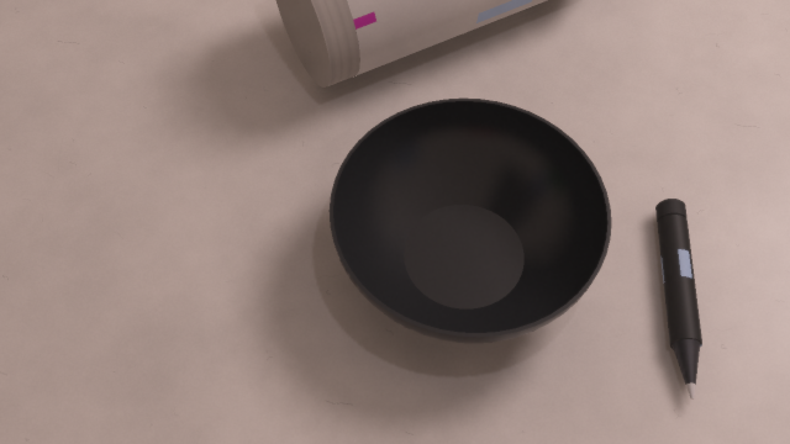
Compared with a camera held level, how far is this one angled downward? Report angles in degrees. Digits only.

58

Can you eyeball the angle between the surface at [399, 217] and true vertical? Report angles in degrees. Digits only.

55

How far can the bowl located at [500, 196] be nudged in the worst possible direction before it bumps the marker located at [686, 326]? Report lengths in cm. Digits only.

3.6

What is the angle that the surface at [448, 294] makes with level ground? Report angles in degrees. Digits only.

0

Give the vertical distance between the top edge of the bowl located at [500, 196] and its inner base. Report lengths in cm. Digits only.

3.8

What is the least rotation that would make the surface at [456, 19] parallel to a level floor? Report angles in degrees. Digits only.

89

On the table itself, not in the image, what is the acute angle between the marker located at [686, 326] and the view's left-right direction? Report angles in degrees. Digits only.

87

